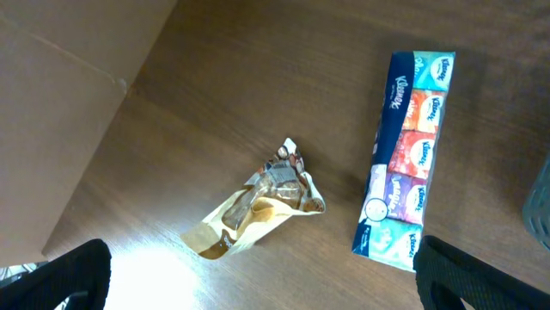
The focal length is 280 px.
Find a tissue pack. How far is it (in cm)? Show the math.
Pixel: (404, 159)
Edges: (382, 263), (426, 51)
Apparent size = √((426 - 382)² + (263 - 51)²) = 217 px
Physical size ≈ 26.5 cm
Depth = focal length × physical size / apparent size = 280 × 26.5 / 217 = 34.2 cm
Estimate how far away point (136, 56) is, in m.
0.558
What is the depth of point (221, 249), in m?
0.408
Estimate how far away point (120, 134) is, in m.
0.559
